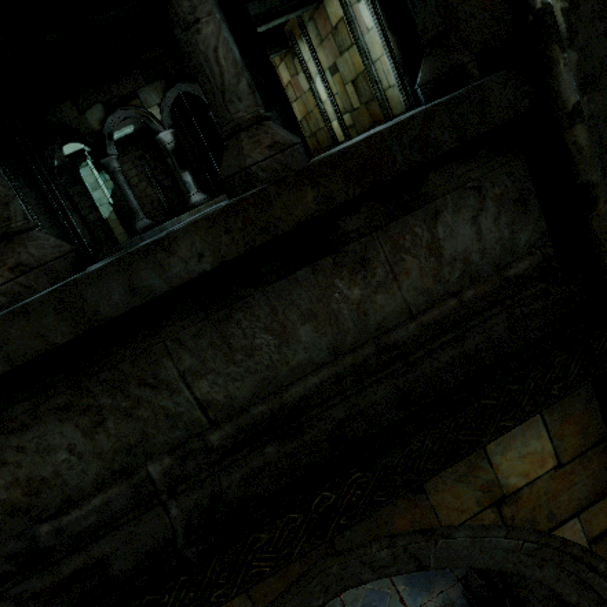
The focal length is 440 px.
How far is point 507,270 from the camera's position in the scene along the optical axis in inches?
69.8

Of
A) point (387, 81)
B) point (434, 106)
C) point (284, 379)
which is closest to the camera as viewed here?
point (434, 106)

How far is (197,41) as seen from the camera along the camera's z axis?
148 cm

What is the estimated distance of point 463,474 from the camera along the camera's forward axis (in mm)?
1968

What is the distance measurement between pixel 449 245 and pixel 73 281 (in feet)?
4.36

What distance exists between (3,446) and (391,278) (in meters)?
1.46

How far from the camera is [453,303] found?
173 cm

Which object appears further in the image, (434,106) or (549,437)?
(549,437)

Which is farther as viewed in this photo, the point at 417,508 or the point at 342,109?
the point at 342,109

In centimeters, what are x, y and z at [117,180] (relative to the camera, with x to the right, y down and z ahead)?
(-288, -191, 650)

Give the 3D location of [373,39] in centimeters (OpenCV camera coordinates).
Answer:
(148, -561, 905)

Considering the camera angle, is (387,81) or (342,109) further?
(342,109)

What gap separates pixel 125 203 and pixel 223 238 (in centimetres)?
602

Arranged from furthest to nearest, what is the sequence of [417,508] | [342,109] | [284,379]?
[342,109] → [417,508] → [284,379]

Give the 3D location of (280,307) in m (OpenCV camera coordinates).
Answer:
(-0.09, 0.01, 1.58)

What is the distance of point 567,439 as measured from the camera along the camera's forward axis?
82.1 inches

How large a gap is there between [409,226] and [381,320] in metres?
0.37

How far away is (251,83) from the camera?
1611 mm

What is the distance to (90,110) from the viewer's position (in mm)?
6176

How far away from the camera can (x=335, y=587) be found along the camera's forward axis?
1.99 m

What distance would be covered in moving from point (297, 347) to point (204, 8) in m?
1.25

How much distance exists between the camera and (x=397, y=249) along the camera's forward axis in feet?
5.46
